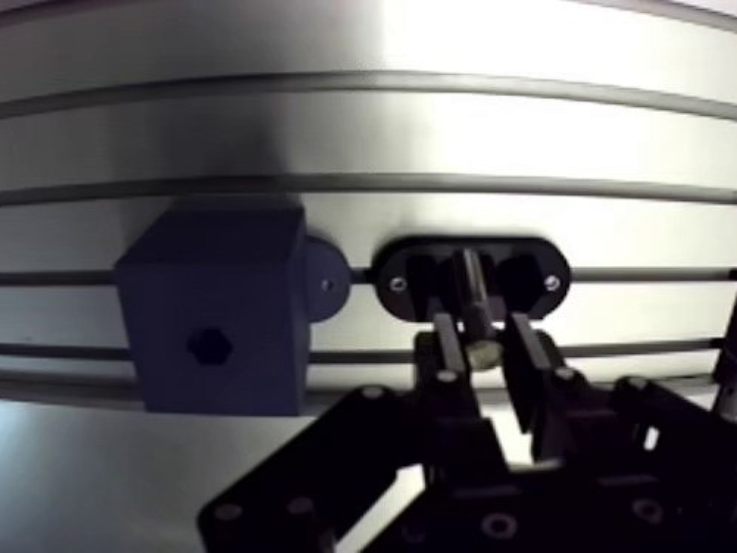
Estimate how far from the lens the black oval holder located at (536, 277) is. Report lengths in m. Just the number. 0.268
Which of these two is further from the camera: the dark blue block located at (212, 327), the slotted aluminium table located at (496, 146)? slotted aluminium table
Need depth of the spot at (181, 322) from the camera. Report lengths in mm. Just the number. 225
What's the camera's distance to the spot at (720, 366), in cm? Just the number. 33.2
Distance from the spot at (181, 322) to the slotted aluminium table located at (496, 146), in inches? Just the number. 6.6
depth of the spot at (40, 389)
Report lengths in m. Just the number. 0.319
